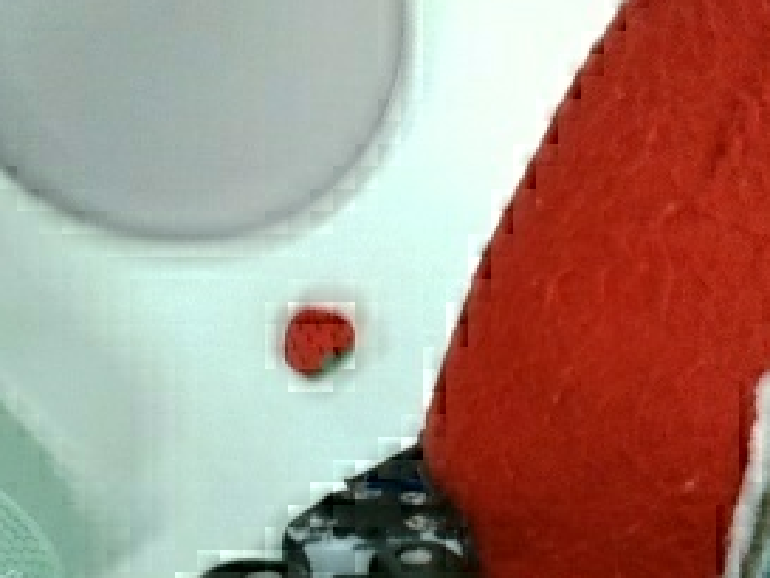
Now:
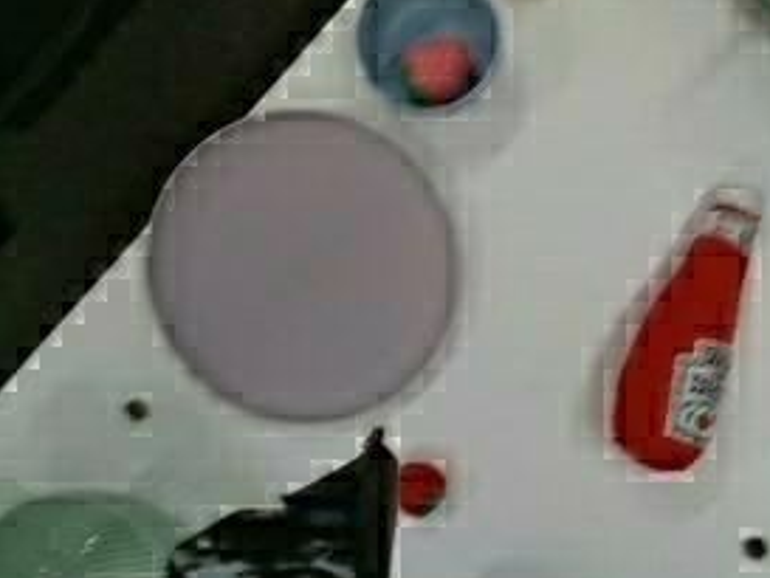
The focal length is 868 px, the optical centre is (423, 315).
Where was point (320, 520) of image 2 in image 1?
on the gripper
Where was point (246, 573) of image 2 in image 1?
on the gripper
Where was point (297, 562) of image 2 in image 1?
on the gripper
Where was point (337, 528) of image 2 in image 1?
on the gripper
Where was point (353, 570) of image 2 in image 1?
on the gripper
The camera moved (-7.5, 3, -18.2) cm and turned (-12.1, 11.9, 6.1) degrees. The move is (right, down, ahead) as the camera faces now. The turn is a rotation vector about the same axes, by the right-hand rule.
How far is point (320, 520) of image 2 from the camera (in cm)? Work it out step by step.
In image 1: it moves with the camera, so can't triangulate
Depth ≈ 12.1 cm
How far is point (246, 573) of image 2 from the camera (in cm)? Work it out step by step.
In image 1: it moves with the camera, so can't triangulate
Depth ≈ 10.4 cm
